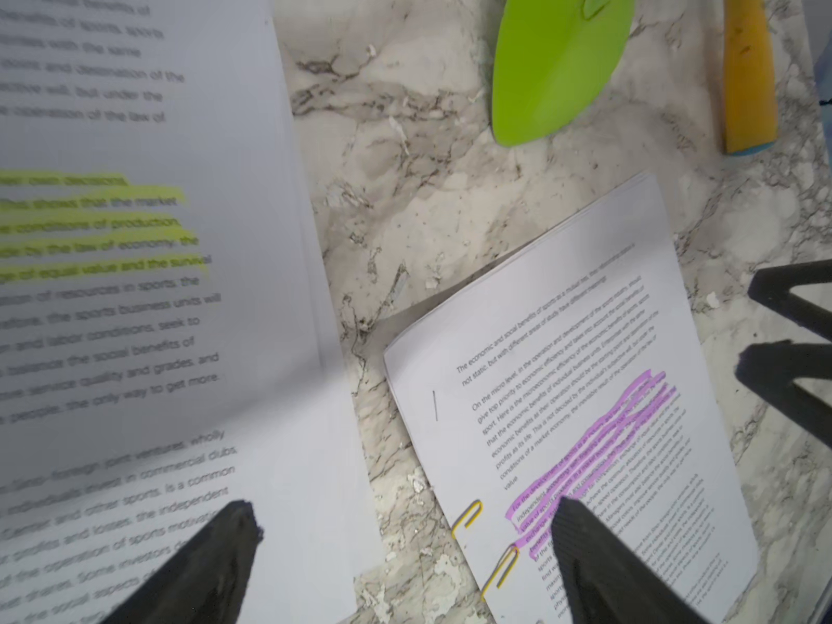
The distance from the fingertips to the green trowel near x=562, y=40 is 20.1 centimetres.
